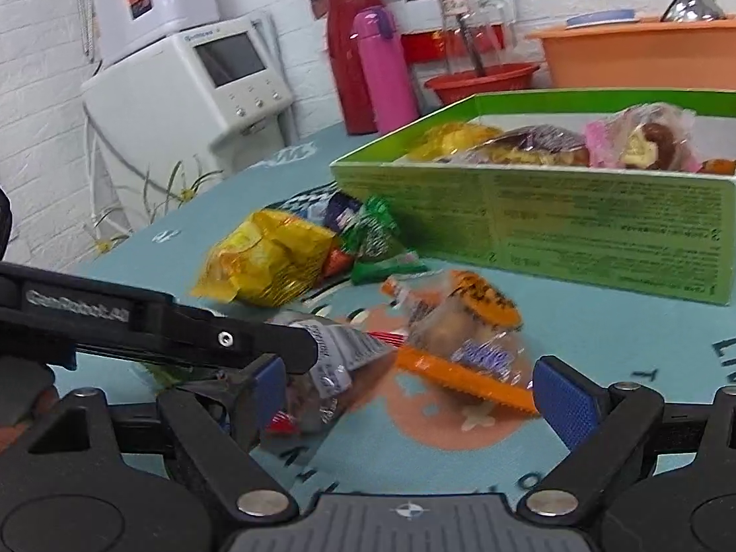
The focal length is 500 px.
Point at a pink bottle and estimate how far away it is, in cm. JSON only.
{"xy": [392, 92], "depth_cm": 67.5}
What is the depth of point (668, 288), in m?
0.23
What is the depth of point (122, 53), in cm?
83.7
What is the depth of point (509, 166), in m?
0.26
